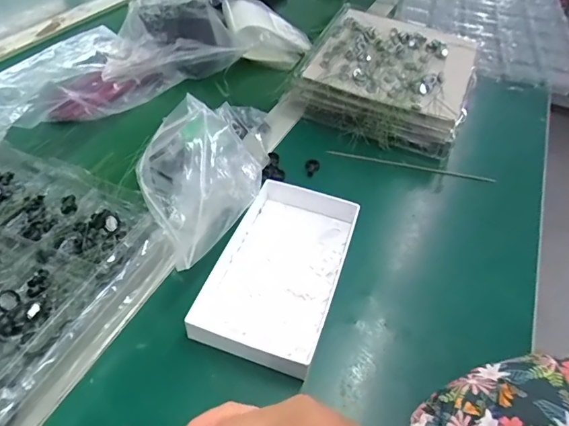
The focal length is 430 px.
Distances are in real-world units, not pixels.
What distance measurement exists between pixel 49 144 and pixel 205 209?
34.0 centimetres

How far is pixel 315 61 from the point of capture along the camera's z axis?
553mm

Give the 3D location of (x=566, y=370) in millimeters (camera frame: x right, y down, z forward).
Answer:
(179, 100, 272)

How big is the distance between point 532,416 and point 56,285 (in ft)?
1.092

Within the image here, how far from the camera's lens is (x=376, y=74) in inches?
20.98

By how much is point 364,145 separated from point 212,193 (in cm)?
24.2

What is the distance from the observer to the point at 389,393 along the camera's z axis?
1.069 feet

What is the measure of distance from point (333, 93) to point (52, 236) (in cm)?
34.6

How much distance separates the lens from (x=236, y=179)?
358mm

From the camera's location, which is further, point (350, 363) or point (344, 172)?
point (344, 172)

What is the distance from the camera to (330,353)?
0.331 m

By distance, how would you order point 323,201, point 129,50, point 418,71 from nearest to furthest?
1. point 323,201
2. point 418,71
3. point 129,50

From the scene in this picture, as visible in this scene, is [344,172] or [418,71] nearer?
[344,172]

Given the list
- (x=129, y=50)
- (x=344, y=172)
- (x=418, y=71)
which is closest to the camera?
(x=344, y=172)

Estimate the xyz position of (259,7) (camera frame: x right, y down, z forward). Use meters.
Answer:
(-0.040, -0.325, 0.676)

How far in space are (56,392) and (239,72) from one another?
20.66 inches

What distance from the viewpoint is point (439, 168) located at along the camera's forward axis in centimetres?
51.1

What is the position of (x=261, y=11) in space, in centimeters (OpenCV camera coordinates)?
(-3.6, -32.0, 67.6)

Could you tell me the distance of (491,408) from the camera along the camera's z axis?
0.775 feet

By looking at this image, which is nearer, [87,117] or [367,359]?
[367,359]

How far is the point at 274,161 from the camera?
49.3 centimetres

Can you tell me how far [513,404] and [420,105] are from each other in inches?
13.69

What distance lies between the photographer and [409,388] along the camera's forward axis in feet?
1.093
